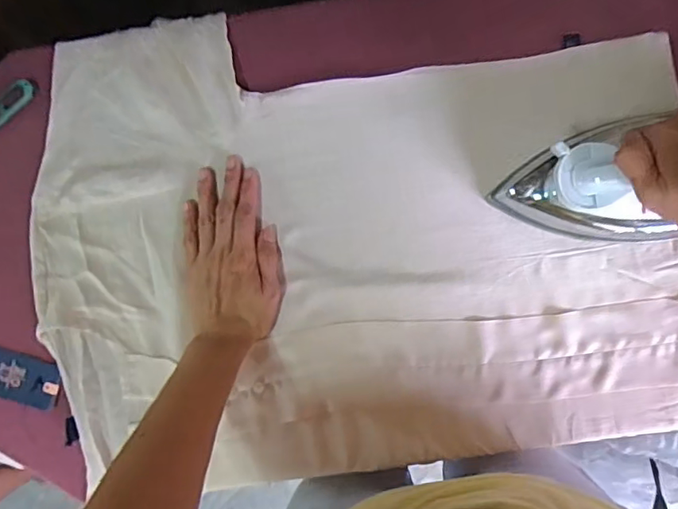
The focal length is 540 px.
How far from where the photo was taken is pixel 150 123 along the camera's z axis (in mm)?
547

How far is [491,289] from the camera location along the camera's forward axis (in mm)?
510

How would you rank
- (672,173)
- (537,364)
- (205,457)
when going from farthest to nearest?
(537,364) → (205,457) → (672,173)

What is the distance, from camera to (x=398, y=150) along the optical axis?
50.5 cm

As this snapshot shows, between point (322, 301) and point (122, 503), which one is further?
point (322, 301)

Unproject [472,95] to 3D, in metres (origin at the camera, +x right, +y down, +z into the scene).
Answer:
(0.123, -0.146, 0.486)

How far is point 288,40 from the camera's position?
0.549 metres

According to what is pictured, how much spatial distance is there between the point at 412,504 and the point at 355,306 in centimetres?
18.8

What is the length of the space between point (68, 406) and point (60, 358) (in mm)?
49

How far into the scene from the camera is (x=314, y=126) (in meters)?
0.514

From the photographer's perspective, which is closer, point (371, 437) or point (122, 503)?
point (122, 503)

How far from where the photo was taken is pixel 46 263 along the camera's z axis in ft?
1.825

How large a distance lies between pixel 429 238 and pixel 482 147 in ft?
0.324

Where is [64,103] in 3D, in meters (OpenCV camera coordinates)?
(-0.267, -0.147, 0.557)

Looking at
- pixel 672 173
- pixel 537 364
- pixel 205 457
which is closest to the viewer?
pixel 672 173

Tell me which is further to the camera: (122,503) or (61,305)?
(61,305)

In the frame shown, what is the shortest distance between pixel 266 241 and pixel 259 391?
14.8cm

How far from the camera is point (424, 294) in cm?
51.8

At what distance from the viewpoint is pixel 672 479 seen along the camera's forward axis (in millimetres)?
858

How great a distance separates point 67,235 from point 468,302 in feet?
1.302

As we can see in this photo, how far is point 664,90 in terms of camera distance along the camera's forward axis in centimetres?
48.2

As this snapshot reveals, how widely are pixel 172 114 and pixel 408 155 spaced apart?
233mm

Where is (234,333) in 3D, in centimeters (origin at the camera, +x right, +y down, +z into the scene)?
(-9.2, 7.1, 48.7)
